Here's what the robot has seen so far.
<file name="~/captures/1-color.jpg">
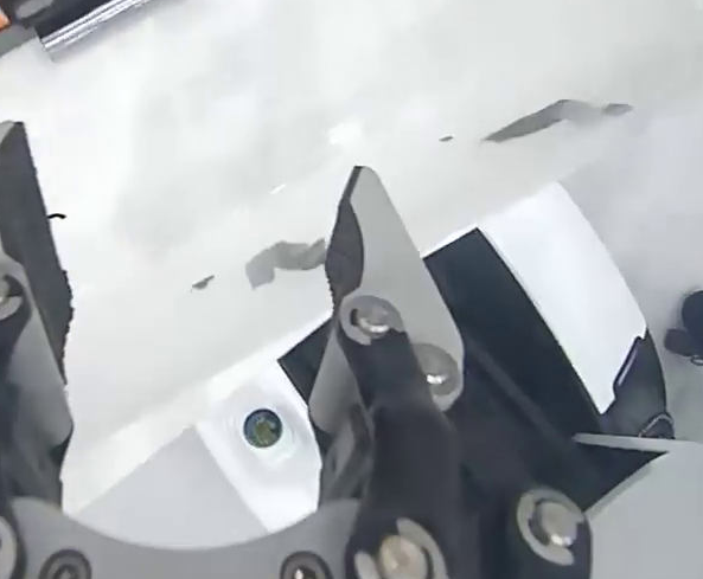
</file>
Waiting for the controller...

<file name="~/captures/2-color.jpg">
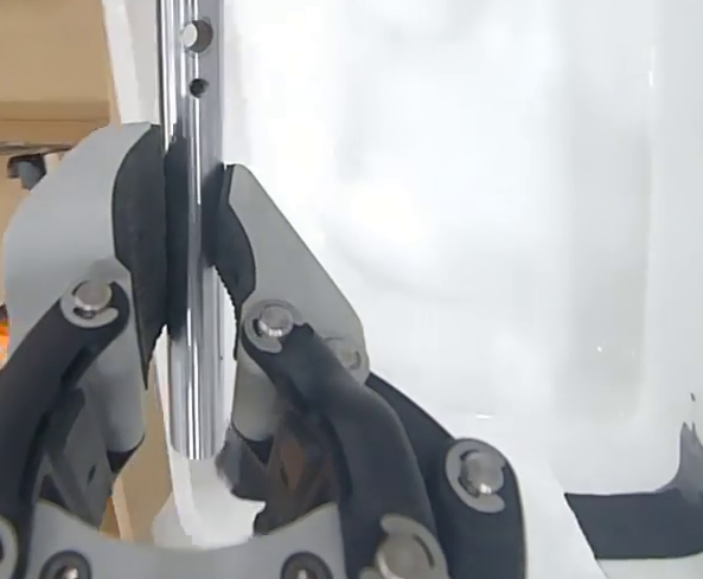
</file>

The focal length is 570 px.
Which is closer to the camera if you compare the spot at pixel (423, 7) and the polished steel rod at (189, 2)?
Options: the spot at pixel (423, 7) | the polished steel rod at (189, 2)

the polished steel rod at (189, 2)

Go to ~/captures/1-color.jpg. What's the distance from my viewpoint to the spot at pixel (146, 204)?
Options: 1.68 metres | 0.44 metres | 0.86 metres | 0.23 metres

0.23 metres

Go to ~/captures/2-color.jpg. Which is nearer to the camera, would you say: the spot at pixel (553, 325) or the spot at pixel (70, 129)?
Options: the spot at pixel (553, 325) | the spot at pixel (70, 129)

the spot at pixel (70, 129)

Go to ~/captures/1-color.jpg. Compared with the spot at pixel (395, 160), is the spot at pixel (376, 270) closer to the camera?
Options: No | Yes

Yes

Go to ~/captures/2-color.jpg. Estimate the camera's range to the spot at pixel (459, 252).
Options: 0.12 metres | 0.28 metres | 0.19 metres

0.28 metres

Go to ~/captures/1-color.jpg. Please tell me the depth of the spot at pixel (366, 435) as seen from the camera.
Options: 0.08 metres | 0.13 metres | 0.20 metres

0.08 metres

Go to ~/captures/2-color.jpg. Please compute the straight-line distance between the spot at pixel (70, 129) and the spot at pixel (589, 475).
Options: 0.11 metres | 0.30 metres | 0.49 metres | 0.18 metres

0.30 metres

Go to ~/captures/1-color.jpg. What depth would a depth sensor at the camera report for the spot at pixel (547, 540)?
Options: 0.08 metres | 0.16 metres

0.08 metres

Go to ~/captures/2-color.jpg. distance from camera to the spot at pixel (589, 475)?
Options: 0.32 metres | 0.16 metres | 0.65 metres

0.32 metres

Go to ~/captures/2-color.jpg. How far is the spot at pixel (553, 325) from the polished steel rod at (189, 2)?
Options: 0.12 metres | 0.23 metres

0.23 metres

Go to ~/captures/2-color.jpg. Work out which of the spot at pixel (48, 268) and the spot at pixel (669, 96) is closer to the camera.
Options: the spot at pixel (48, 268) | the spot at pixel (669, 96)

the spot at pixel (48, 268)

